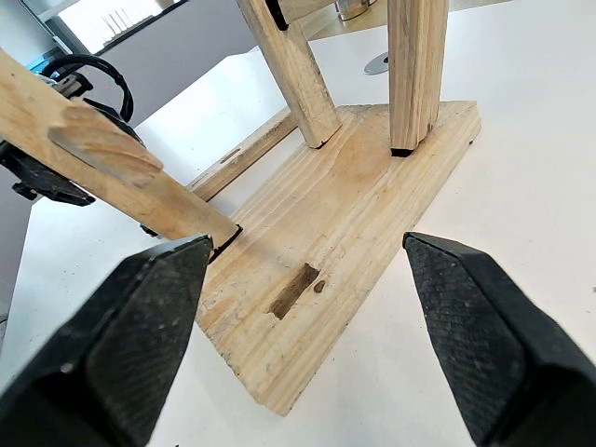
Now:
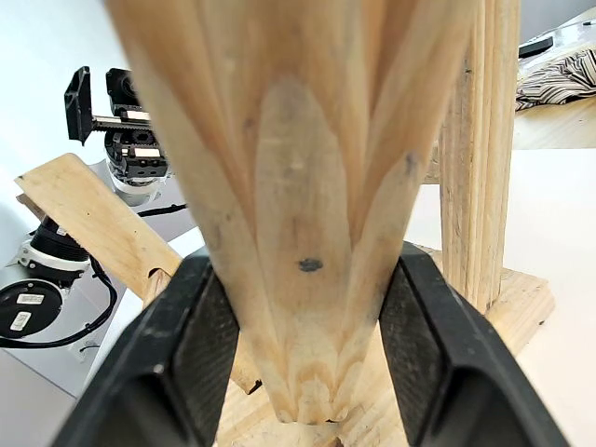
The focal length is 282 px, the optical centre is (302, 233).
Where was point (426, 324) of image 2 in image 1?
on the gripper
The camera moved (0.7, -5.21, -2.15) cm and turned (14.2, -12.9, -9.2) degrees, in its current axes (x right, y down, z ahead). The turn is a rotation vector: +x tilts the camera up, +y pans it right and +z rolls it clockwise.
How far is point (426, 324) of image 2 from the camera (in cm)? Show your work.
In image 1: it moves with the camera, so can't triangulate
Estimated depth: about 5.7 cm
